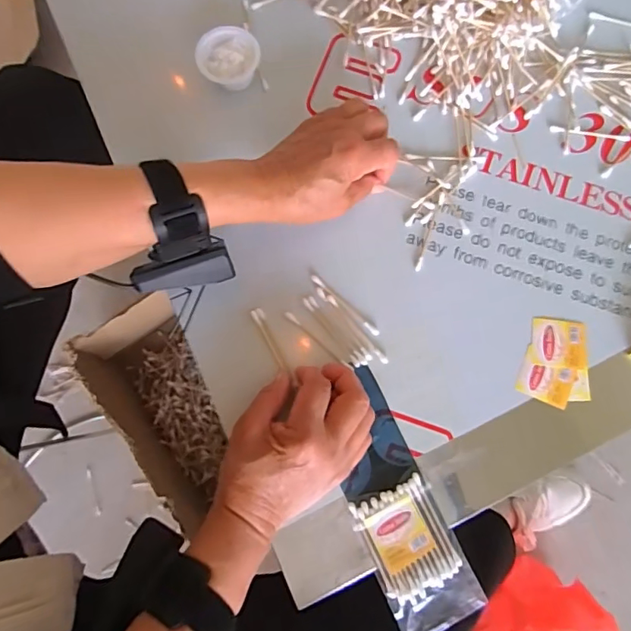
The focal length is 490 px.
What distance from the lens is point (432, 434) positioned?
395 millimetres

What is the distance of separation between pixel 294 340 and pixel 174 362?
1.551 ft

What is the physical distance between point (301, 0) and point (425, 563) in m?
0.50

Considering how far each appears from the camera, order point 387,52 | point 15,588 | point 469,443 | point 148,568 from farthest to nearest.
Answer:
point 387,52, point 469,443, point 148,568, point 15,588

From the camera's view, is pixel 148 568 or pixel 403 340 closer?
pixel 148 568

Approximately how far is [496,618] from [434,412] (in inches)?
14.81

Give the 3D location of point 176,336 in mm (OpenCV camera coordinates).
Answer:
(-230, 33, 863)

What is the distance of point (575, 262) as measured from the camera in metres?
0.40

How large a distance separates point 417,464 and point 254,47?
1.236ft

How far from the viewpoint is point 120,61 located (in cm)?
52.5

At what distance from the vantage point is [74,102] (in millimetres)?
459

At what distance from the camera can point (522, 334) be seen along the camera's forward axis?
0.40 meters

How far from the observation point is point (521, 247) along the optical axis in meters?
0.41

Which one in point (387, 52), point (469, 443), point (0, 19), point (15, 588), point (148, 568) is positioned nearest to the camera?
point (15, 588)

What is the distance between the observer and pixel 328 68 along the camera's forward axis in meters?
0.44

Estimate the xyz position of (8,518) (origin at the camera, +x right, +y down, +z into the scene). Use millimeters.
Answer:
(-191, 126, 343)

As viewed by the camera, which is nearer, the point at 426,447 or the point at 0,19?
the point at 426,447

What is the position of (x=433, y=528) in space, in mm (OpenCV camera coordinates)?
(91, 161, 382)

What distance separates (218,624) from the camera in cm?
33.9

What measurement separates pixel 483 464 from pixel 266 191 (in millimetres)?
270

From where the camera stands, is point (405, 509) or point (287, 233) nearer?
point (405, 509)

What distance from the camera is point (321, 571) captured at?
0.39 metres

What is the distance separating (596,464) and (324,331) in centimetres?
63.0
